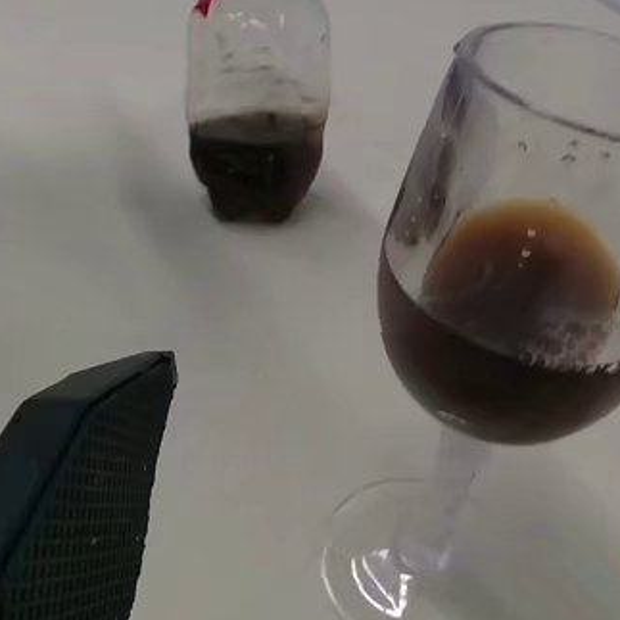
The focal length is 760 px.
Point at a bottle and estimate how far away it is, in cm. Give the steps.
Pixel: (258, 31)
Edges: (189, 56), (329, 56)
Apparent size = 329 − 189 = 140 px
True size ≈ 6.8 cm
Depth = focal length × true size / apparent size = 760 × 6.8 / 140 = 36.9 cm
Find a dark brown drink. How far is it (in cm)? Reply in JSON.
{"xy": [501, 338], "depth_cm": 15.4}
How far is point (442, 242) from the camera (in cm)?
15.7
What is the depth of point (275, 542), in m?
0.267
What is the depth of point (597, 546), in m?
0.288
